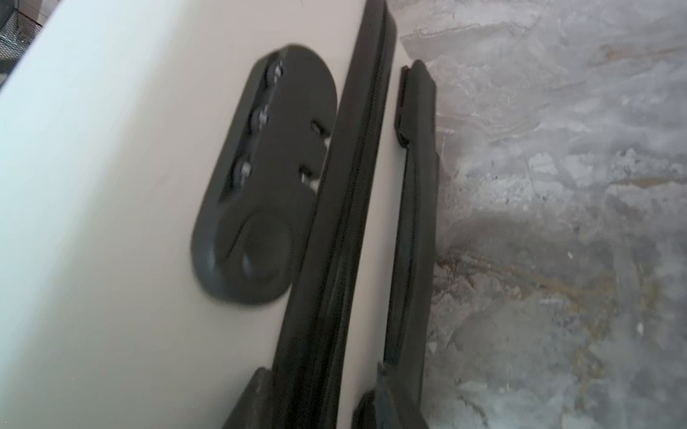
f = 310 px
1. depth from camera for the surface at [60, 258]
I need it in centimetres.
5.6 centimetres.
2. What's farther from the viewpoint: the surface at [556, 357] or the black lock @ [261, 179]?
The surface at [556, 357].
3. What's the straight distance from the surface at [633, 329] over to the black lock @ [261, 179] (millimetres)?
170 millimetres.
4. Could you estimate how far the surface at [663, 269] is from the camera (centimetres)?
14.6 centimetres.
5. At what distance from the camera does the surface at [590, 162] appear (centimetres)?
17.8 centimetres.
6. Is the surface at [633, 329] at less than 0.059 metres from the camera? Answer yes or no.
No.
